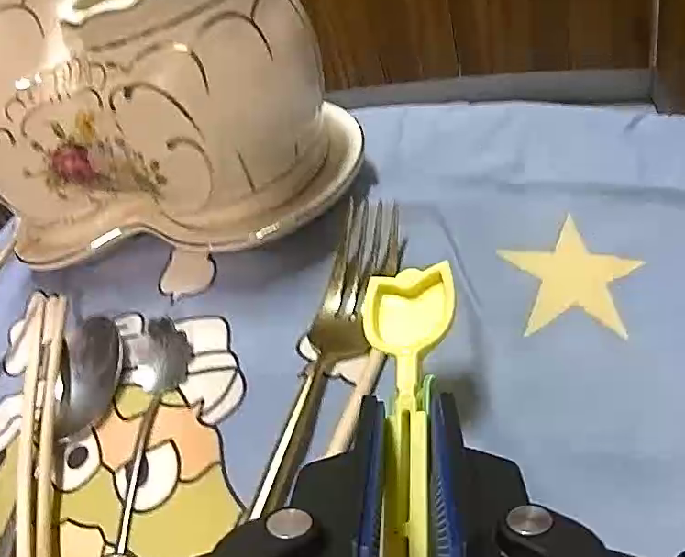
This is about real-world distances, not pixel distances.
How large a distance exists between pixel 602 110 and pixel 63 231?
0.254 meters

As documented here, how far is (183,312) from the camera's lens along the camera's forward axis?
0.220 m

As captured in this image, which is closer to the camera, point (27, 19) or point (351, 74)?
point (27, 19)

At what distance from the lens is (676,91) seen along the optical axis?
2.782ft

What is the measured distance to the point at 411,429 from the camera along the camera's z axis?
11.7 centimetres

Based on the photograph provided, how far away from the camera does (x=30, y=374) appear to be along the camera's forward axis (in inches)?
8.44

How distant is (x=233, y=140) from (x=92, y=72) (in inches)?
2.21

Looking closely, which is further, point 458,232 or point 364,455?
point 458,232

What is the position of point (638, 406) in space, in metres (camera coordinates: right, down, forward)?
(0.085, 0.037, 0.144)

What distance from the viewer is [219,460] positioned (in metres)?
0.171

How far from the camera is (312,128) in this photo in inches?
8.23

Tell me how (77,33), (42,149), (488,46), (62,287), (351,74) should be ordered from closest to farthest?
1. (77,33)
2. (42,149)
3. (62,287)
4. (488,46)
5. (351,74)

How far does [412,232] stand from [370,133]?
0.073 meters

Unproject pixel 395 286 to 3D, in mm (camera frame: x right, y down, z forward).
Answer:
(13, 2, 143)

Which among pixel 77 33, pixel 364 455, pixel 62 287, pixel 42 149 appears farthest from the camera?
pixel 62 287

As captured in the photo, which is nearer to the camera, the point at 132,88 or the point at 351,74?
the point at 132,88

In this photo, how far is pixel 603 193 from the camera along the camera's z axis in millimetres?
200

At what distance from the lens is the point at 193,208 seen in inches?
8.06

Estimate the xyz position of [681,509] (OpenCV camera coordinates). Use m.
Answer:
(0.088, 0.062, 0.120)

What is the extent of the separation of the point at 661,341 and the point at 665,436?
0.108ft

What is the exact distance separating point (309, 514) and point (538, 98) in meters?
1.167

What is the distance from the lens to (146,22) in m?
0.153

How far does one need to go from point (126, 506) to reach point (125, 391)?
0.155 feet
